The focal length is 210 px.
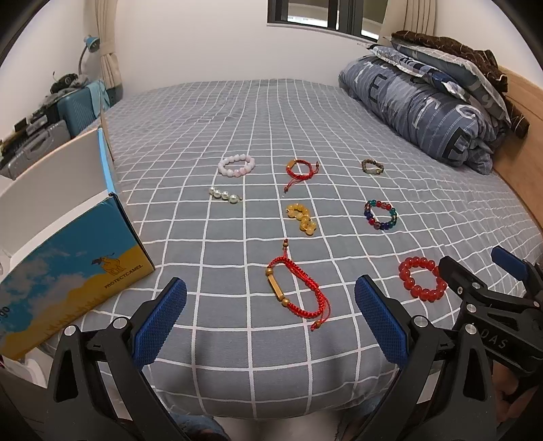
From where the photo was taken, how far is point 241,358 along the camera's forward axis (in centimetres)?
14.5

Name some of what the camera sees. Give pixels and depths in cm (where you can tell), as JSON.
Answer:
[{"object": "red cord bracelet", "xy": [295, 288]}, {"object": "yellow bead bracelet", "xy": [303, 219]}, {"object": "open box", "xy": [78, 258]}, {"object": "bed", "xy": [305, 115], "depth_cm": 70.2}, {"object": "pink bead bracelet", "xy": [237, 165]}, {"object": "pearl strand", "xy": [225, 195]}]

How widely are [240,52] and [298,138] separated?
88.0 centimetres

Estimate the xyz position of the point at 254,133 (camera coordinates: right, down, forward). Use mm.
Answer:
(-40, -238, 519)

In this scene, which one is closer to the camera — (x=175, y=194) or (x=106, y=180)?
(x=106, y=180)

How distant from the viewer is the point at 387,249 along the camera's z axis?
243mm

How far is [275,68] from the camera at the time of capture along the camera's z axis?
969 millimetres

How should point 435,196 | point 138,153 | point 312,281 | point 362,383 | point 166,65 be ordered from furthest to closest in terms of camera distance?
point 166,65, point 138,153, point 435,196, point 312,281, point 362,383

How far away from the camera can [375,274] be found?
0.693 feet

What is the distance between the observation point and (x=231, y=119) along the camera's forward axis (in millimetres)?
626

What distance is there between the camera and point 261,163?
38.4cm

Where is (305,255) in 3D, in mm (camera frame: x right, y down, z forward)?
(40, 37, 231)

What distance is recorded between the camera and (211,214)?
0.273 m

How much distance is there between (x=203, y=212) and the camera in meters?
0.275

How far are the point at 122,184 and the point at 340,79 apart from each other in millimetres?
1267

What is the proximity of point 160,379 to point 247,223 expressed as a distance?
0.677ft

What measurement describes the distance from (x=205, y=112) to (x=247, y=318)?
0.767 meters

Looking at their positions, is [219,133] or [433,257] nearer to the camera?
[433,257]
